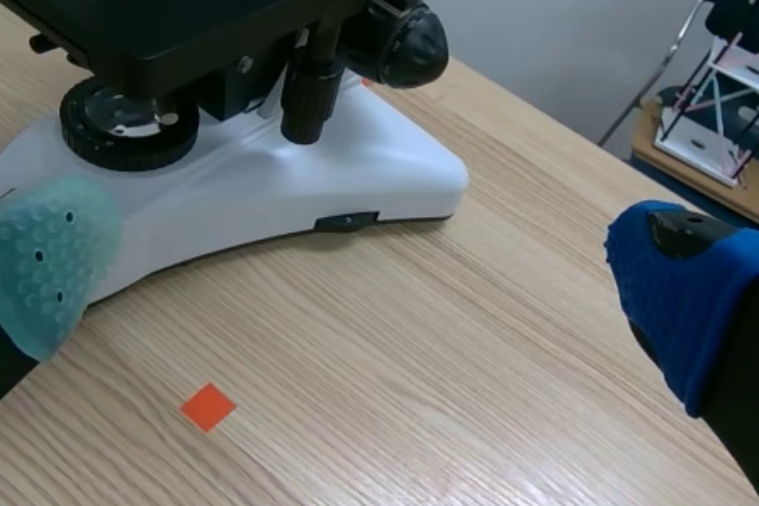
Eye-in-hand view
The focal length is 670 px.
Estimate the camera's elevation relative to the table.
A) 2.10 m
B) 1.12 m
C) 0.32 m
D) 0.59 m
C)

